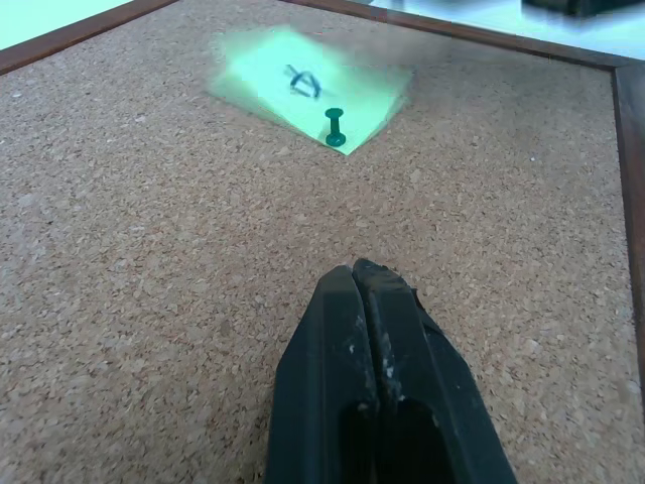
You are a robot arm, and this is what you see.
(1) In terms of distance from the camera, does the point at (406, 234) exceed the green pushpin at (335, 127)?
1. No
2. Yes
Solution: 1
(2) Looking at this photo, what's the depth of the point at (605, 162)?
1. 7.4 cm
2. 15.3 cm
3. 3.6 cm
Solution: 2
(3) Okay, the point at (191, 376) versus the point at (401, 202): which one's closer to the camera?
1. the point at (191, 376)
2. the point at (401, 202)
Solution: 1
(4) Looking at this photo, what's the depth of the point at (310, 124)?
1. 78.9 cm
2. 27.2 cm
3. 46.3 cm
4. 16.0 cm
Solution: 4
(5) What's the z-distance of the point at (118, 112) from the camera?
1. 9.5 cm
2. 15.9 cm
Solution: 2
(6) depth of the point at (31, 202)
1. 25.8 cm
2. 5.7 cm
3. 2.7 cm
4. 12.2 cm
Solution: 4
